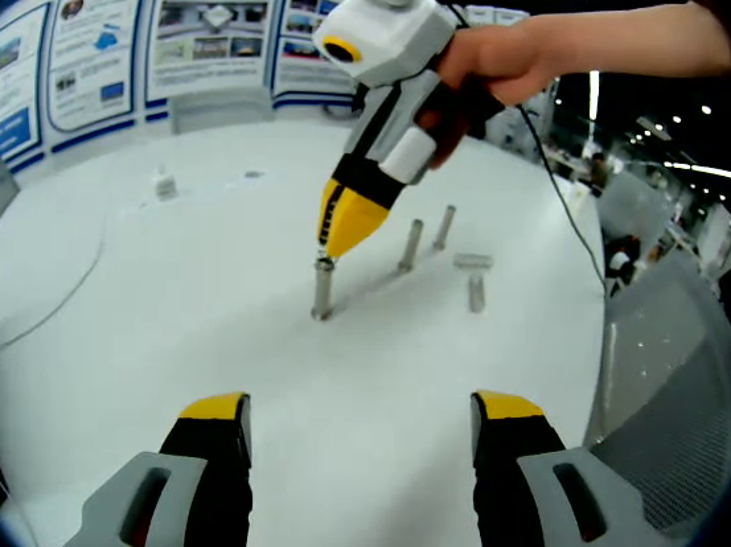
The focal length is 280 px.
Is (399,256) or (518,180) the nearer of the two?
(399,256)

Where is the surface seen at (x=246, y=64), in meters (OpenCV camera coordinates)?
(-0.886, -1.578, 1.542)

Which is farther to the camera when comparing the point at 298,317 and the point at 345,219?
the point at 298,317

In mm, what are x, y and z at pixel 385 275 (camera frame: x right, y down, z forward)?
(21, 2, 295)

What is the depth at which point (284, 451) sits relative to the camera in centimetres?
14.2

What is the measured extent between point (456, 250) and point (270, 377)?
0.926 ft

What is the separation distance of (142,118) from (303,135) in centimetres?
152.0

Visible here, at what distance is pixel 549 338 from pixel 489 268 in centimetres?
12.3

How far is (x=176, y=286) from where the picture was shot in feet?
0.747

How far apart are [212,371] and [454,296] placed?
237 mm

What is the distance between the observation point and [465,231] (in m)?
0.415

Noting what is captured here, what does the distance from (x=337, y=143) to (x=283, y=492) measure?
79.9 cm

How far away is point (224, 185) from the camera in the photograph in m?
0.413

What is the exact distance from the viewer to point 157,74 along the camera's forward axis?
1.116 m

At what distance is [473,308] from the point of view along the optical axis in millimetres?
272

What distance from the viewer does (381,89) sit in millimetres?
175

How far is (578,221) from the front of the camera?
2.095 feet

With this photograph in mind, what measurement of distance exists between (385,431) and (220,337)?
0.467 ft

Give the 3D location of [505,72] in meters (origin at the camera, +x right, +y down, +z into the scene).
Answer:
(0.098, -0.137, 0.138)

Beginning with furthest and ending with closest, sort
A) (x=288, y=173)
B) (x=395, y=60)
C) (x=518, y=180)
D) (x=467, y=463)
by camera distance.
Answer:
1. (x=518, y=180)
2. (x=288, y=173)
3. (x=467, y=463)
4. (x=395, y=60)

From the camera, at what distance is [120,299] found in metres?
0.195

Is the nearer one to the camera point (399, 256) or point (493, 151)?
point (399, 256)

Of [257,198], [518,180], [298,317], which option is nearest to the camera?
[298,317]
